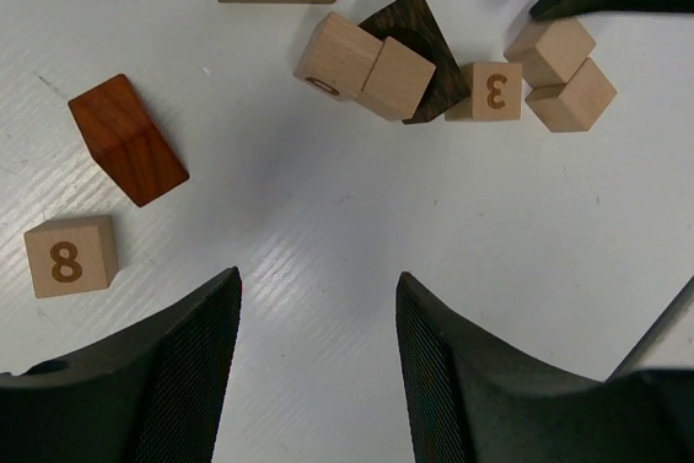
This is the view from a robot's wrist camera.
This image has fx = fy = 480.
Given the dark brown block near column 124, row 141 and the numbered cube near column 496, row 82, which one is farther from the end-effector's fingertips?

The numbered cube

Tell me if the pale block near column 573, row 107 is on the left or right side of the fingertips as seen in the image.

Right

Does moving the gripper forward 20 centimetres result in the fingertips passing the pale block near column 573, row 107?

Yes

